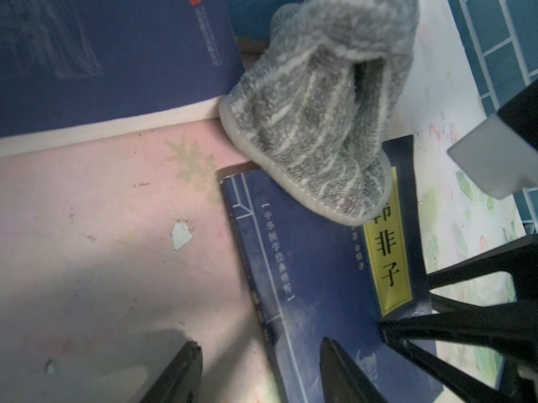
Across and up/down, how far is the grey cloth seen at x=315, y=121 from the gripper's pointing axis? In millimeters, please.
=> Move 24 millimeters right and 78 millimeters up.
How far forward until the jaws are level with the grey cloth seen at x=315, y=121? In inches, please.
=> Roughly 1.6 inches.
